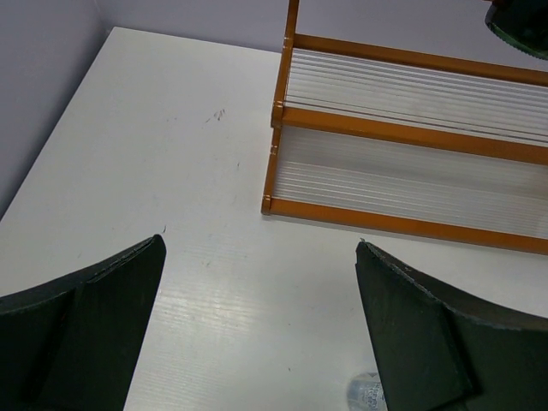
The camera sees the bottle located at (x=364, y=394) at a depth of 0.384 m.
The side offset from the fingertips to the bottle located at (x=364, y=394) works out to 0.112 m right.
